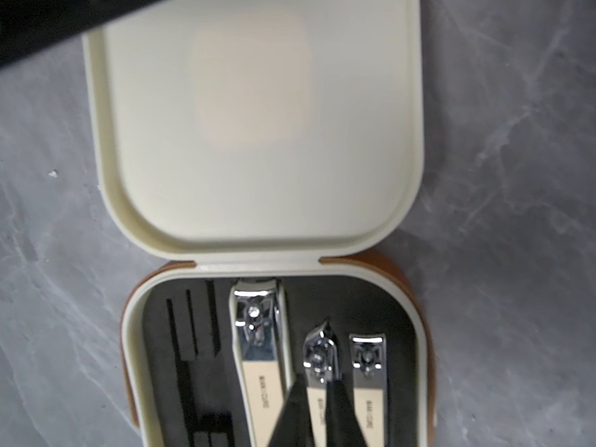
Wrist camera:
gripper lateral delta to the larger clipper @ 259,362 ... 0.6 inches left
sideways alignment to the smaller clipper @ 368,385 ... 0.9 inches right
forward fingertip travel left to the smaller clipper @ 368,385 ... 0.6 inches
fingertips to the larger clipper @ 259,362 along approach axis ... 0.9 inches
